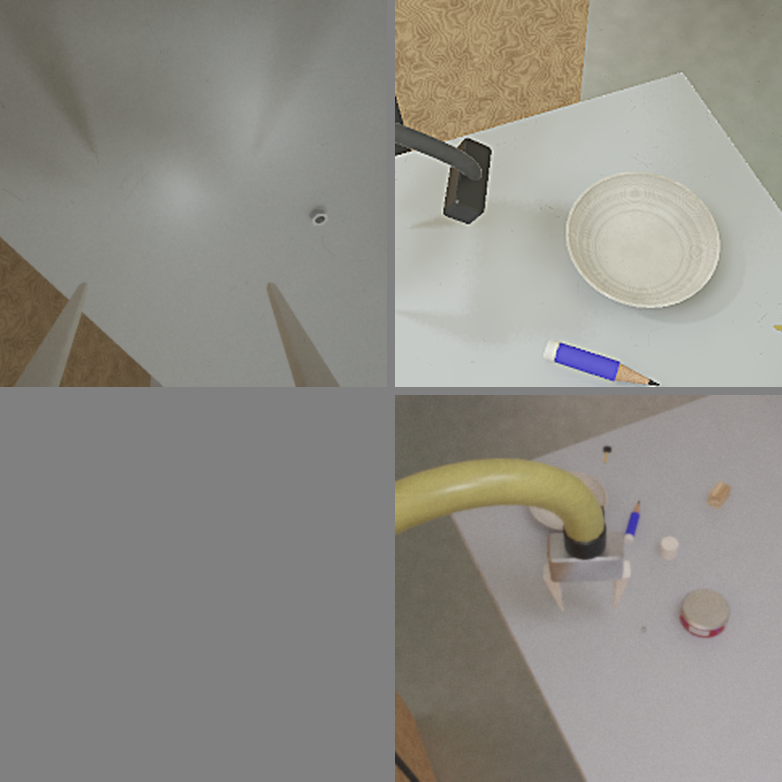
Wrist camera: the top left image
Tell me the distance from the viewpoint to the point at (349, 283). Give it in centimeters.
23.8 cm
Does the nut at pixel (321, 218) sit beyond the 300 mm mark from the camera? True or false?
false
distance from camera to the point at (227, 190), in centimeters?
18.2 cm
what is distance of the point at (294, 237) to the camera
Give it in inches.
8.2 in
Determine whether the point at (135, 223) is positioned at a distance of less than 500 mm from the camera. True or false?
true
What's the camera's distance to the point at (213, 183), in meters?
0.179 m
